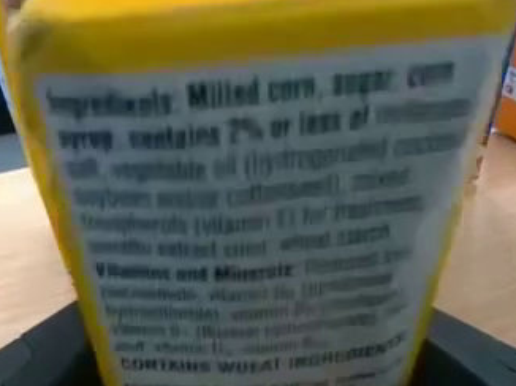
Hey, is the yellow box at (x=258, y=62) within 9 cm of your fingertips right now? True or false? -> true
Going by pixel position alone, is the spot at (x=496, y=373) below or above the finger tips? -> below
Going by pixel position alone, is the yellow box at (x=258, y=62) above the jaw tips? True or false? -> true
